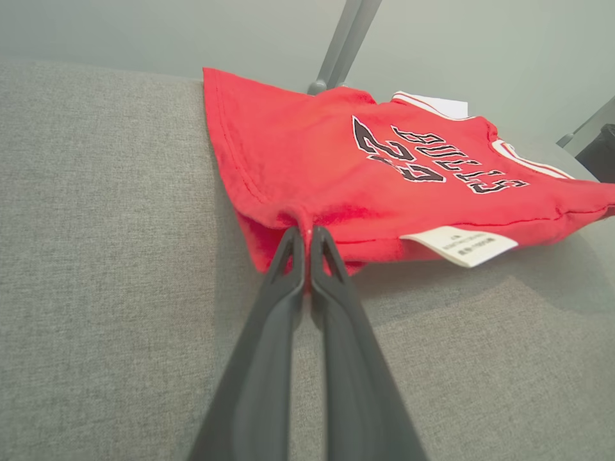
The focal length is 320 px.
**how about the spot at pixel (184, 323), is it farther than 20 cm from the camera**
No.

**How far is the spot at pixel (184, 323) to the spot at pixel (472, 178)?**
25.7 cm.

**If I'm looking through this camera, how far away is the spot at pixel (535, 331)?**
25.9 cm.

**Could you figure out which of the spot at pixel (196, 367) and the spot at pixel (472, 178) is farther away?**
The spot at pixel (472, 178).

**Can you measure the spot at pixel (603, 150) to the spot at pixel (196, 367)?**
142.3 cm.

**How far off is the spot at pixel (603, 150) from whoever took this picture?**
104.7 cm.

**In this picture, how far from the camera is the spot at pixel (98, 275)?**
16.7 cm.

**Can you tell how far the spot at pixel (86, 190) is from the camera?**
19.3 cm.

